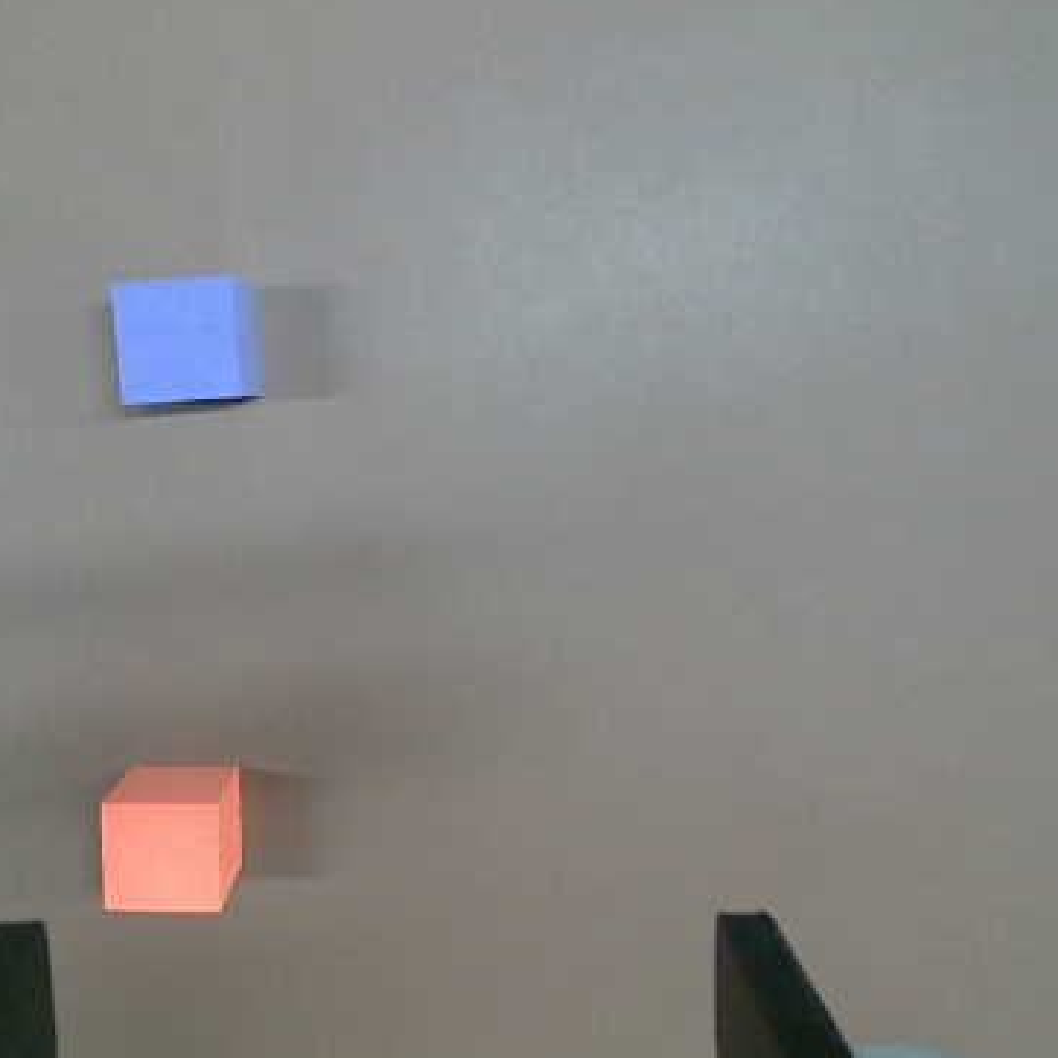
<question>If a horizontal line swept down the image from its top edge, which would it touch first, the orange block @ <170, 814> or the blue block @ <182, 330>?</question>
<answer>the blue block</answer>
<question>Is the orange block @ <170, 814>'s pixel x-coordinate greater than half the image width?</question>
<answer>no</answer>
